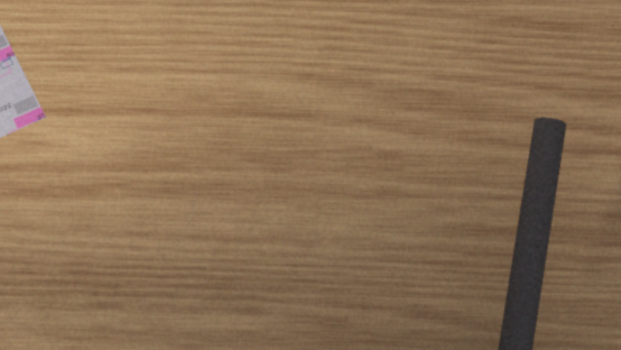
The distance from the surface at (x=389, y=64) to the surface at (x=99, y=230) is 25.1 centimetres.
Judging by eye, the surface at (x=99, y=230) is 92.3 centimetres from the camera.
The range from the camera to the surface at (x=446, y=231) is 93.4 centimetres.
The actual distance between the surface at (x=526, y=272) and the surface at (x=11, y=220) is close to 36.1 centimetres.
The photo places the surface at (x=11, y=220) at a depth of 92.4 centimetres.
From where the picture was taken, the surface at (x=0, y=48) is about 97.8 centimetres away.
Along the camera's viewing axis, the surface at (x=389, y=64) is 98.6 centimetres out.
